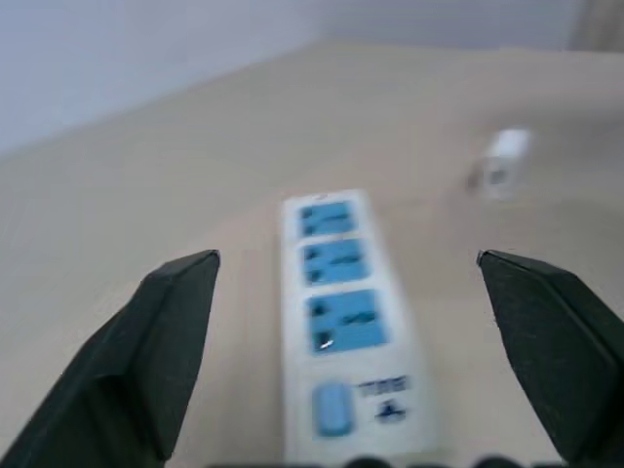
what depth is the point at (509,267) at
8.8 cm

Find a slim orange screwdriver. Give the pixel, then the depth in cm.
This image doesn't seem to have a slim orange screwdriver in it.

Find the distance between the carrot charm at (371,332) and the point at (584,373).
I can't tell, because I don't see any carrot charm.

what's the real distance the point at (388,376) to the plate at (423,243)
The camera can't see the plate from here.

